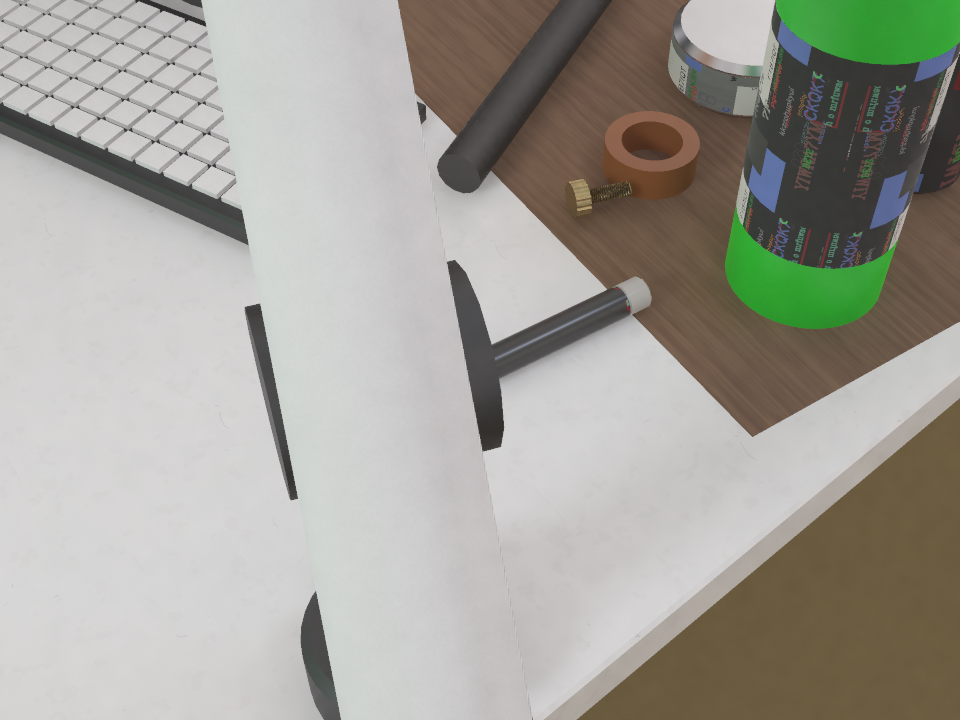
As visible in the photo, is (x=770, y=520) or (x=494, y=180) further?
(x=494, y=180)

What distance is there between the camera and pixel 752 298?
1.984 feet

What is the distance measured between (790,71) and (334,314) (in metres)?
0.31

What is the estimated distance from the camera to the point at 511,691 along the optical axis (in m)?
0.28

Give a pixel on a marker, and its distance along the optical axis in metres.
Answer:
[570,325], 0.584 metres

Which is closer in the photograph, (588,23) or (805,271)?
(805,271)

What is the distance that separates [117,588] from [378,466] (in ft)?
0.94

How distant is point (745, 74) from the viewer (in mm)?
679

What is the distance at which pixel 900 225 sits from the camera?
57.2 cm

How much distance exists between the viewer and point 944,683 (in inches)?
45.89

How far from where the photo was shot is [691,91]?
705 mm

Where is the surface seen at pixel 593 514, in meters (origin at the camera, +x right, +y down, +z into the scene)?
(0.048, 0.065, 0.533)

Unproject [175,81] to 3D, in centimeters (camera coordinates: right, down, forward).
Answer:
(-16.8, -15.4, 70.3)

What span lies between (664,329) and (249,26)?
36.8cm

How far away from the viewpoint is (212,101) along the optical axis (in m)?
0.69

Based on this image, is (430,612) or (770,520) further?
(770,520)

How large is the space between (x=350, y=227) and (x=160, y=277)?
38.7cm

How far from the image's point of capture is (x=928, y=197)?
66.1cm
